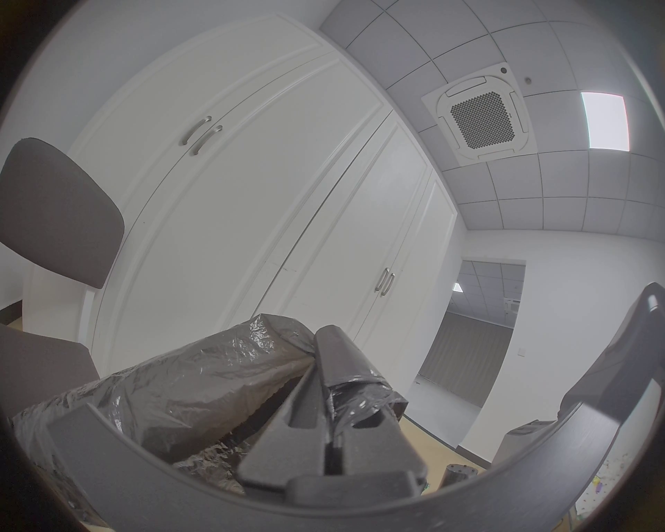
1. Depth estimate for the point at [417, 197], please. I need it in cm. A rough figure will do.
Its depth is about 80 cm.
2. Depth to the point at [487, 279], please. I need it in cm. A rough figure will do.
320 cm, roughly.
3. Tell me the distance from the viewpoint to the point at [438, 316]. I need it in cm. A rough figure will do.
Somewhere near 218 cm.
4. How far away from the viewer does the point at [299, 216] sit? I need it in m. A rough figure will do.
About 0.51 m from the camera.
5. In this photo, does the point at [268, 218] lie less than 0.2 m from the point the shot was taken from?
No.
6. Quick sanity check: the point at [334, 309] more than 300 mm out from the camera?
Yes.
